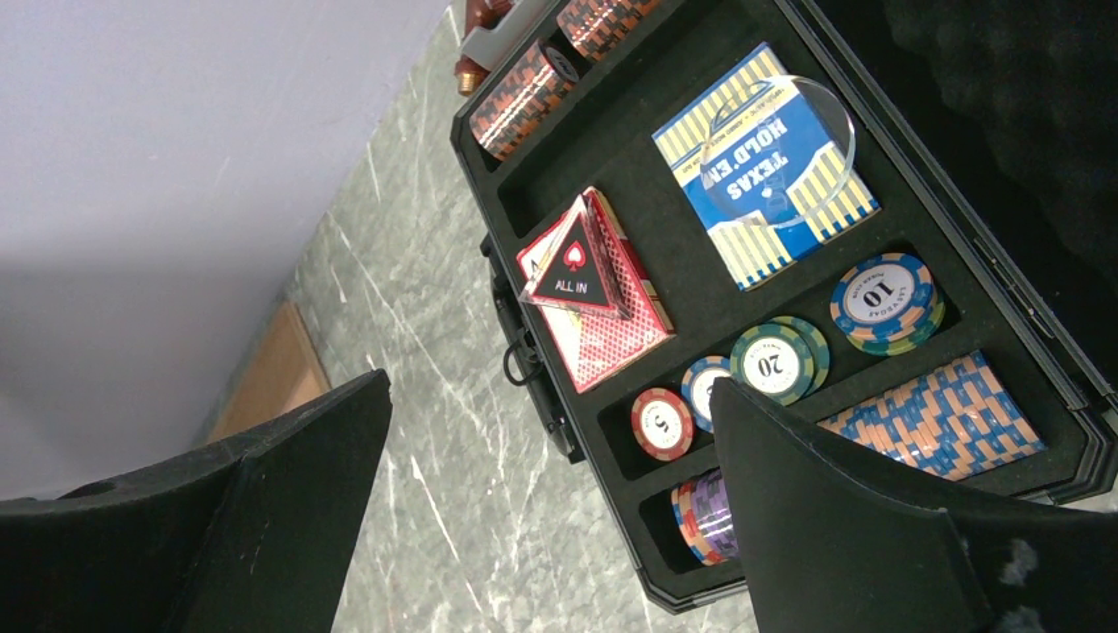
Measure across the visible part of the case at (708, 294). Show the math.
Real span ≈ 29.4 cm
Edge pixels: (510, 351), (1036, 202)
Apparent span = sqrt((1036 - 510)^2 + (351 - 202)^2) = 547 px
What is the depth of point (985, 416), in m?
0.204
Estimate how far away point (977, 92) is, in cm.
20.4
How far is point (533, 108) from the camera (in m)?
0.335
